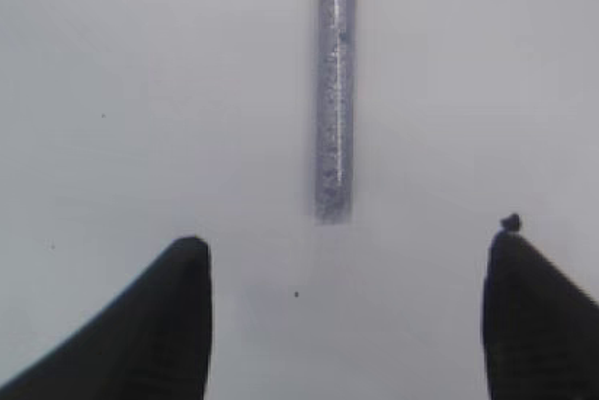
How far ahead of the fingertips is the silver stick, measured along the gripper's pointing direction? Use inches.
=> around 6.0 inches
